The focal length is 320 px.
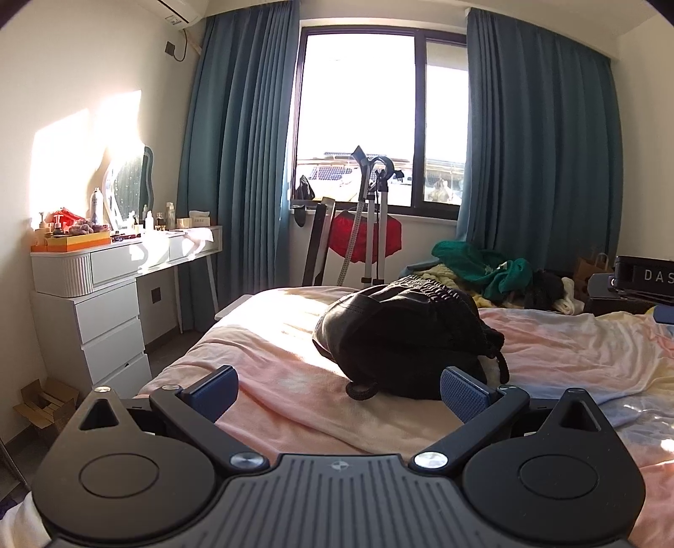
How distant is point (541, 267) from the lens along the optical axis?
1.724m

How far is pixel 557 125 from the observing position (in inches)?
59.49

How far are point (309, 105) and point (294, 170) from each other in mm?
516

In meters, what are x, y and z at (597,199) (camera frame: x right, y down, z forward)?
(1.756, -0.641, 1.563)

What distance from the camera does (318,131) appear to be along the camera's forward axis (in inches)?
79.05

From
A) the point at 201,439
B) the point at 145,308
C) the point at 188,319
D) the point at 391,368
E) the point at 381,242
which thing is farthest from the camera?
the point at 188,319

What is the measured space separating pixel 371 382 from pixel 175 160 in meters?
2.077

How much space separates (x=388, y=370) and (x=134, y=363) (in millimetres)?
1202

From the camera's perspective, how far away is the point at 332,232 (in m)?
1.547

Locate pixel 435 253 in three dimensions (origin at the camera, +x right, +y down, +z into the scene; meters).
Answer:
(0.528, -0.221, 1.741)

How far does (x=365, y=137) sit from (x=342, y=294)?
1.573 metres

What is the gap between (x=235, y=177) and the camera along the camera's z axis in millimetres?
1868

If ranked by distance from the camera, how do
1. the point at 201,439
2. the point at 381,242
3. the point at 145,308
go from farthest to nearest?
the point at 145,308 > the point at 381,242 > the point at 201,439

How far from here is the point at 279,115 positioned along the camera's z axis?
1749 millimetres

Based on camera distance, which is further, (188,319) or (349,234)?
(188,319)

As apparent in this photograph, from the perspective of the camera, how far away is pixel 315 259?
1229 millimetres

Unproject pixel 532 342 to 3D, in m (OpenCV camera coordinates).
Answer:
(0.463, 0.123, 0.662)

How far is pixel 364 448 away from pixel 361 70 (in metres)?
2.323

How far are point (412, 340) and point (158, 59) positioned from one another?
2.146 m

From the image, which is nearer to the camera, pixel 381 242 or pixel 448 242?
pixel 381 242

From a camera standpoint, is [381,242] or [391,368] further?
[381,242]

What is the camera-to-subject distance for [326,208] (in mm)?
1191

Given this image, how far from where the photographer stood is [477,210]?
68.08 inches
